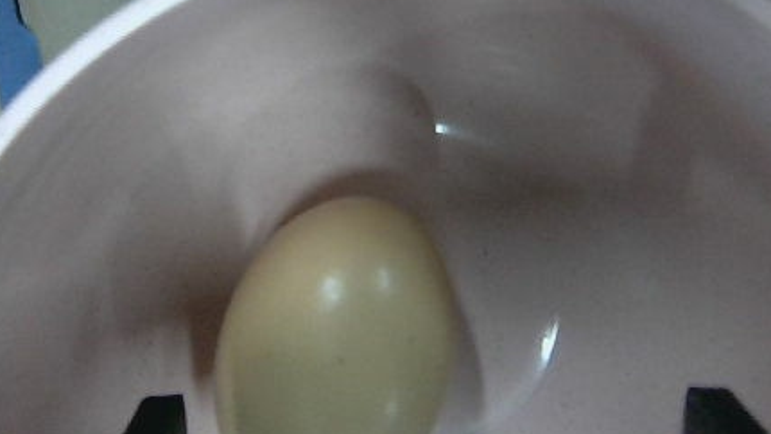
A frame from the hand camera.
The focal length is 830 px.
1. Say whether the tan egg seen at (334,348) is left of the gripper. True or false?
true
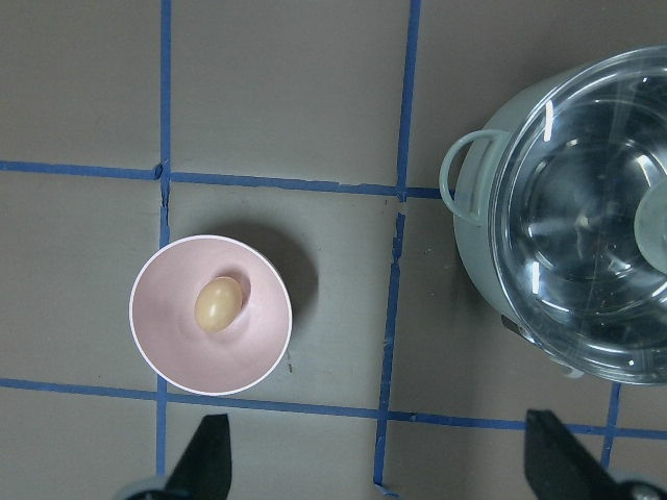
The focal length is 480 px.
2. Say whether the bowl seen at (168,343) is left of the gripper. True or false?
true
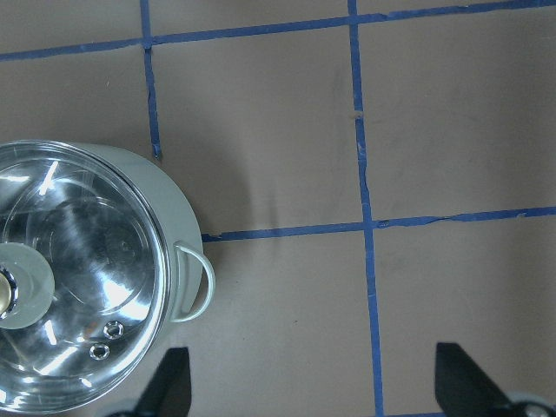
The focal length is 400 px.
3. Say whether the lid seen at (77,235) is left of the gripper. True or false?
true
